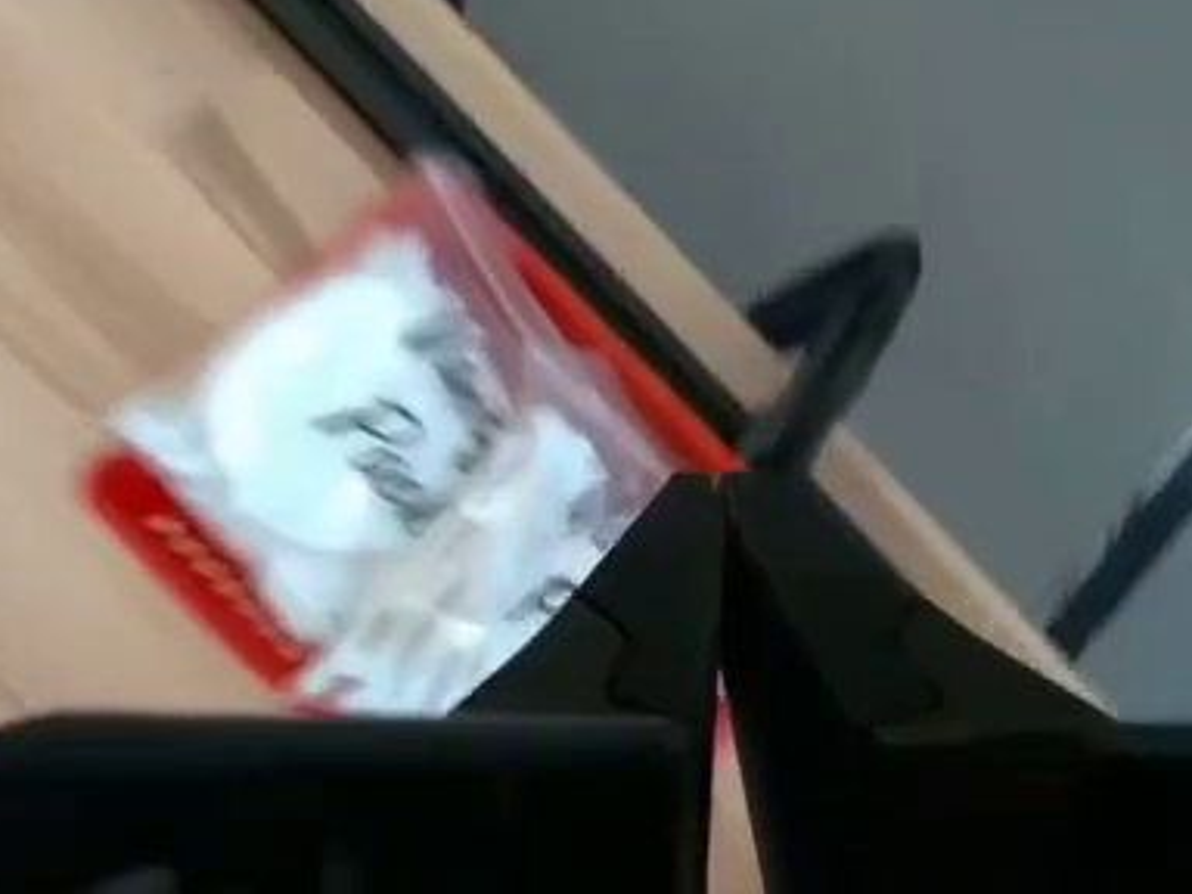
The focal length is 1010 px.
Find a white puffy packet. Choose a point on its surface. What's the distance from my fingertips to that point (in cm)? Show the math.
Where the fingertips would meet: at (720, 510), depth ≈ 10.9 cm
White puffy packet: at (405, 448), depth ≈ 23.4 cm
Ahead = object depth - fingertip depth = 23.4 - 10.9 = 12.5 cm
Right of the fingertips ≈ -6.1 cm
Down from the fingertips ≈ 0.7 cm
Straight-line distance = √(ahead² + right² + down²) = √(12.5² + (-6.1)² + 0.7²) = 13.9 cm
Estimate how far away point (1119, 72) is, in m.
1.36
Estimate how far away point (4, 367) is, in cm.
28.0
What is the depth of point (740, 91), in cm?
123.5
